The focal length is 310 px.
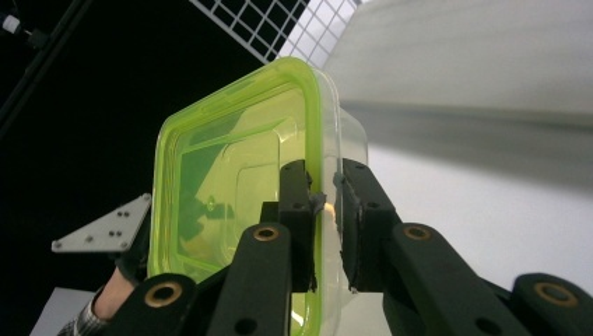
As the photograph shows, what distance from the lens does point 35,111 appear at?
0.900 m

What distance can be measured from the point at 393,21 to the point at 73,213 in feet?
3.766

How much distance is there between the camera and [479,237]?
0.192 metres

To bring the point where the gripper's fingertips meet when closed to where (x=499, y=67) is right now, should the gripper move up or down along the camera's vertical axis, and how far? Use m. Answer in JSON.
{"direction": "up", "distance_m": 0.078}

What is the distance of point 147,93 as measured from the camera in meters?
1.048

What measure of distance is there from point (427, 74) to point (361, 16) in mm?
174

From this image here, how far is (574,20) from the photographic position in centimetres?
19.3

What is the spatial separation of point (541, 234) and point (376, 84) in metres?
0.192

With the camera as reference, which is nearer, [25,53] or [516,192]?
[516,192]

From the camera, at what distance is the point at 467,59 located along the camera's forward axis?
239 mm

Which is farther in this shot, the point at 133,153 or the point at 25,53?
the point at 133,153

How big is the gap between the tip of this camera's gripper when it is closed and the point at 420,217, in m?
0.145

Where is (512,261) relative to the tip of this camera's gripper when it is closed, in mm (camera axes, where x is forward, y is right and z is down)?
(62, 116, 47)

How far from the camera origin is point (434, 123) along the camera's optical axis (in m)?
0.253

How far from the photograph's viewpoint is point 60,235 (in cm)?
102.2

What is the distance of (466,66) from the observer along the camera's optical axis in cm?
23.7

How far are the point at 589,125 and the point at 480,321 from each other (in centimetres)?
19.5

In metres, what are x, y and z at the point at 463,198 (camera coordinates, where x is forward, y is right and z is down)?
(0.210, 0.116, 0.021)

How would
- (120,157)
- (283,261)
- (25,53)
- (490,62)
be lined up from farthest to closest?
(120,157) > (25,53) > (490,62) > (283,261)

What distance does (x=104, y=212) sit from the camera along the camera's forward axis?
106.9cm

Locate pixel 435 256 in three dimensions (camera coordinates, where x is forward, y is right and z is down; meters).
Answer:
(0.062, 0.029, 0.018)

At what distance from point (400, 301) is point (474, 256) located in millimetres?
151

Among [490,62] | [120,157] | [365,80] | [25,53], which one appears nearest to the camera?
[490,62]

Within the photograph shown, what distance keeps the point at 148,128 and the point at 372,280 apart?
3.770ft

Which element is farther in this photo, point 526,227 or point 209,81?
point 209,81

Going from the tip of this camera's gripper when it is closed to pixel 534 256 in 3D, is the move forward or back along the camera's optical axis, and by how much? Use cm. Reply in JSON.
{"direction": "forward", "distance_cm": 5.5}

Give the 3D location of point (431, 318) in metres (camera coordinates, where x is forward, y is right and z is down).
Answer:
(0.050, 0.023, 0.025)
